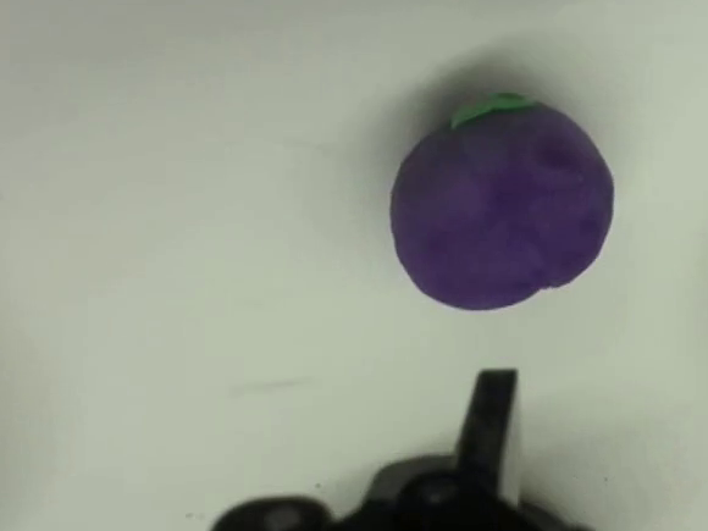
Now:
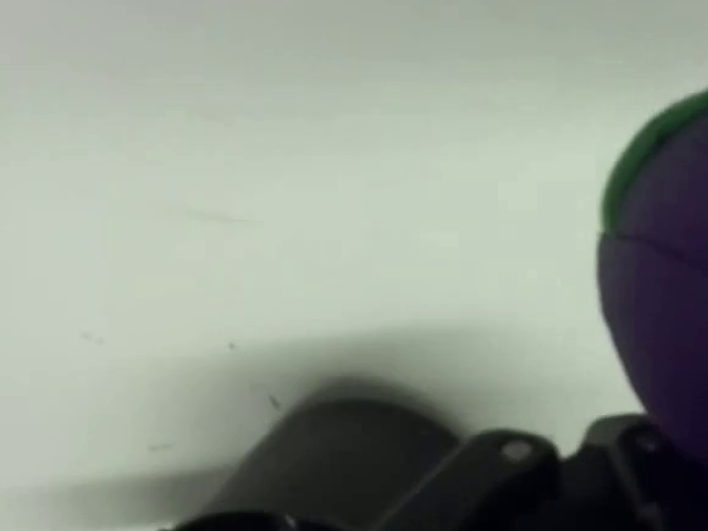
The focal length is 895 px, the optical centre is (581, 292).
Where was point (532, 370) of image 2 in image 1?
[571, 433]
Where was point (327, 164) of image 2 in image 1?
[362, 316]
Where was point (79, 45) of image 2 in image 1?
[128, 277]
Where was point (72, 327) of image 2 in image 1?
[167, 511]
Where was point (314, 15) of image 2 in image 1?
[325, 202]
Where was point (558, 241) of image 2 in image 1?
[568, 325]
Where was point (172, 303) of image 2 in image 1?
[252, 465]
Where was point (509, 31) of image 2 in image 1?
hidden
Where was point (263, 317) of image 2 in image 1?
[334, 455]
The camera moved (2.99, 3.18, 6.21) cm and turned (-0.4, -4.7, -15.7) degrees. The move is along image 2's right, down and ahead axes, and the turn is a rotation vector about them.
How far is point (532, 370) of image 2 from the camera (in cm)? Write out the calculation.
In image 1: (571, 433)
Lens distortion: small
With the camera's turn undone = (571, 433) rotated by (0.4, 4.7, 15.7) degrees = (607, 429)
Parallax in x = 607 − 532 = 75 px
Pixels from centre = 607 − 581 = 26 px
Depth = (focal length × move right − pixels from centre × move ahead) / parallax = (895 × 2.99 − 26 × 6.21) / 75 = (2676.05 − 161.46) / 75 = 2514.59 / 75 = 33.5 cm
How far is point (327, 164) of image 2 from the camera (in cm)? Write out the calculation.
In image 1: (362, 316)
Lens distortion: small
With the camera's turn undone = (362, 316) rotated by (0.4, 4.7, 15.7) degrees = (440, 260)
Parallax in x = 440 − 327 = 113 px
Pixels from centre = 440 − 581 = -141 px
Depth = (focal length × move right − pixels from centre × move ahead) / parallax = (895 × 2.99 − (-141) × 6.21) / 113 = (2676.05 − (-875.61)) / 113 = 3551.66 / 113 = 31.4 cm
